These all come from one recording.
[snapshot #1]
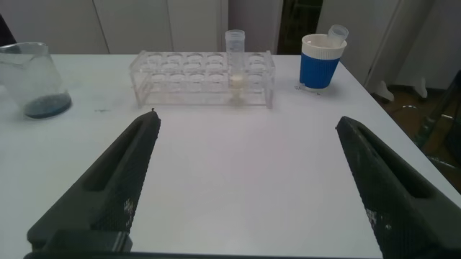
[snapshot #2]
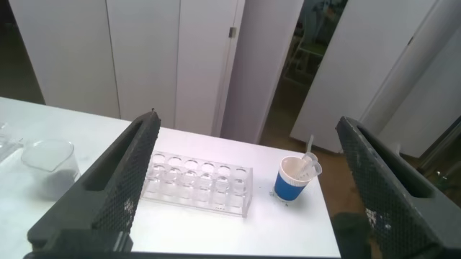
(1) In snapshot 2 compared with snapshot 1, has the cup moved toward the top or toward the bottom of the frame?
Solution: Toward the bottom.
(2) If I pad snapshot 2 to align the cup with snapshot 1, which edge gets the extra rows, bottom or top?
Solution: Bottom.
